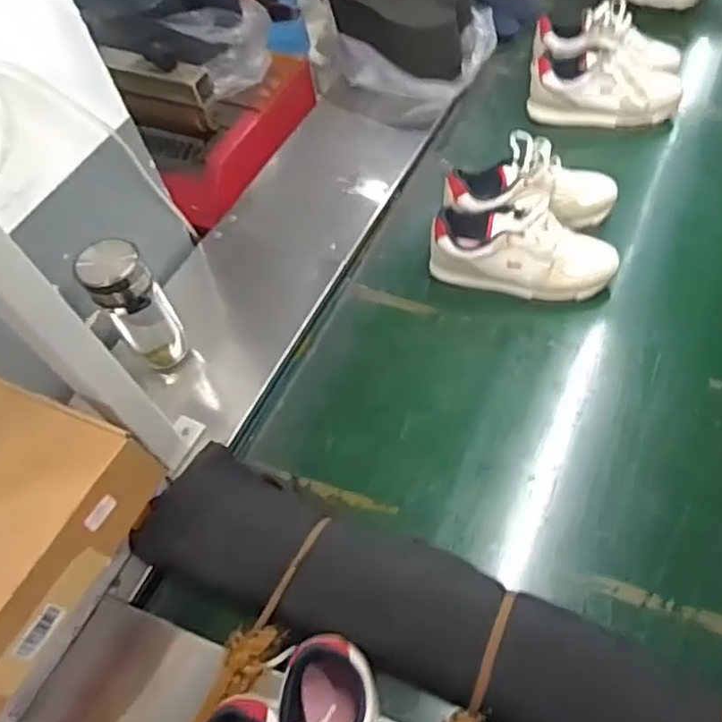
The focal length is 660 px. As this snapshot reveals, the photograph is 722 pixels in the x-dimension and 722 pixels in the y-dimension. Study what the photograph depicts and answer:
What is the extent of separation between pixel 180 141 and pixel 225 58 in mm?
215

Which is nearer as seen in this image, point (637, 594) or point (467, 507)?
point (637, 594)

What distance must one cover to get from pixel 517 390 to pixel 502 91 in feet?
2.276

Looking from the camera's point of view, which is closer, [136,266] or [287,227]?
[136,266]

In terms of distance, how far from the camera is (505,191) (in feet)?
3.333

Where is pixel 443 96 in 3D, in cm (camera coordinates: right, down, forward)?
(16.6, -51.4, 130.0)

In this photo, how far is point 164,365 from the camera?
3.228ft

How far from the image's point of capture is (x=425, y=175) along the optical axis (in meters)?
1.196

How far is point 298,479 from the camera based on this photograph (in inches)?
35.46

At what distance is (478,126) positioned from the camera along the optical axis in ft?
4.222

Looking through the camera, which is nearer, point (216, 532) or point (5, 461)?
point (5, 461)

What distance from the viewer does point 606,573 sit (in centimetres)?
77.9

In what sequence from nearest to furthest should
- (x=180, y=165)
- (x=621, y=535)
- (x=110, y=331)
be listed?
(x=621, y=535) < (x=110, y=331) < (x=180, y=165)

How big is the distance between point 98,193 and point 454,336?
20.07 inches

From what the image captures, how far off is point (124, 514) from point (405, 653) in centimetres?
36.1

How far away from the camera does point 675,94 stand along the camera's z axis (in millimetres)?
1212

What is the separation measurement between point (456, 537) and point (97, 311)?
57.7 centimetres

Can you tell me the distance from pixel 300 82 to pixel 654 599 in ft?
3.616

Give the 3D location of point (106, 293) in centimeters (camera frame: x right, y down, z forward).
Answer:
(-30.0, -7.9, 86.2)

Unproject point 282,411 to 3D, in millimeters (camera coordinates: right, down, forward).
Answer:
(-104, 71, 943)

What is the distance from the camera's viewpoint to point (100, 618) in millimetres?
800

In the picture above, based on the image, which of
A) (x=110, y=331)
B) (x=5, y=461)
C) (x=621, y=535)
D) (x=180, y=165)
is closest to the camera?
(x=5, y=461)

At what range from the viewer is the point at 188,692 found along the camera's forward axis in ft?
2.818
